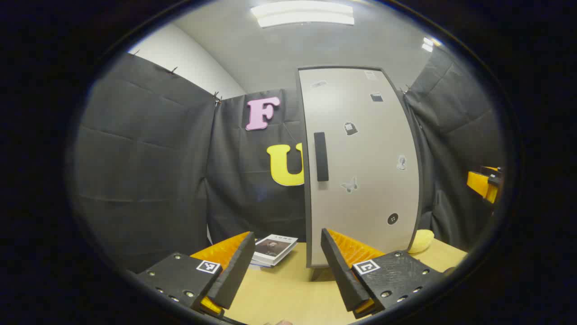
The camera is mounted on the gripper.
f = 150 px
- What's the range from the camera to the tall grey cabinet @ column 361, row 167 (mm)?
= 382
- Distance of pixel column 393, row 200 from the lens (mm)?
= 337
- What depth would a depth sensor at the camera report for the black vertical handle @ column 320, row 156 (mm)?
= 392
- I want to know how far pixel column 282, row 127 is from the camera. Report lengths in mm.
= 1128
